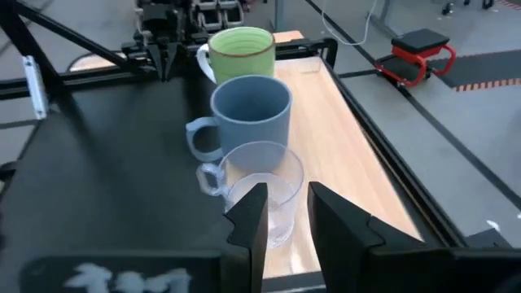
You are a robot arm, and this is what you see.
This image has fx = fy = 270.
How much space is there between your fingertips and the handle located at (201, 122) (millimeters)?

185 mm

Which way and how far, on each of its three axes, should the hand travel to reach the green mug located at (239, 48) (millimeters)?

left by 43 mm, then up by 56 mm, then forward by 295 mm

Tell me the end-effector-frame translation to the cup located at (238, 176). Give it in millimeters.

left by 35 mm, then down by 62 mm, then forward by 138 mm

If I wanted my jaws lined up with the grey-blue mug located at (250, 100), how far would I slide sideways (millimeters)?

left by 26 mm

